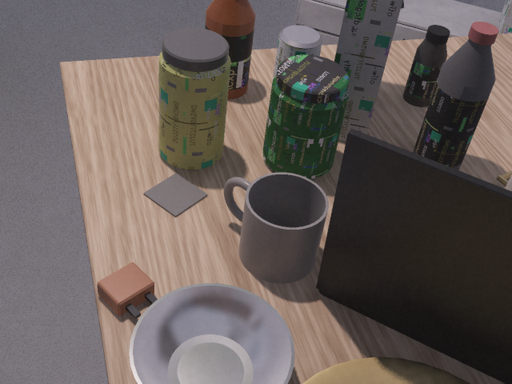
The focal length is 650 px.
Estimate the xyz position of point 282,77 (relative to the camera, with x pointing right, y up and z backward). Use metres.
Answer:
(0.030, 0.127, -0.721)

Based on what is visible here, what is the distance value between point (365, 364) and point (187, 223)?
24.8cm

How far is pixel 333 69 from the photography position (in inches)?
29.33

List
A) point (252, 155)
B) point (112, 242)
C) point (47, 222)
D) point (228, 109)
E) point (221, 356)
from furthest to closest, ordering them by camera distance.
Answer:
point (47, 222)
point (228, 109)
point (252, 155)
point (112, 242)
point (221, 356)

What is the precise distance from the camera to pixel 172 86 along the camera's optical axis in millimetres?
705

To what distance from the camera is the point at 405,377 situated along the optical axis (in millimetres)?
582

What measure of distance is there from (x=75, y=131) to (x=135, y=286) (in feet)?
0.92

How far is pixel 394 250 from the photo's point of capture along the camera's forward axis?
56.0cm

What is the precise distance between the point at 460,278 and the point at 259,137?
37.5cm

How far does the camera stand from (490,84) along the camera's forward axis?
29.18 inches

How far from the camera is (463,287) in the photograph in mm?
546

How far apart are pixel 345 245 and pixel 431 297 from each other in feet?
0.29

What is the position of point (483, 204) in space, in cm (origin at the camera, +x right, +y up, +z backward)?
(16.7, -0.9, -47.8)

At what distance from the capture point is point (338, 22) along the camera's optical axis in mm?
2030

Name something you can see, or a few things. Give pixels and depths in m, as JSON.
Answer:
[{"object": "jar", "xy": [306, 115], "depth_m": 0.721}, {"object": "mug", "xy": [282, 208], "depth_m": 0.705}]

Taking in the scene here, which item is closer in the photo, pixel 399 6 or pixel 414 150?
pixel 399 6

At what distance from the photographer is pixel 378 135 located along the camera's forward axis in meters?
0.88

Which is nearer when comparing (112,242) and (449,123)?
(112,242)
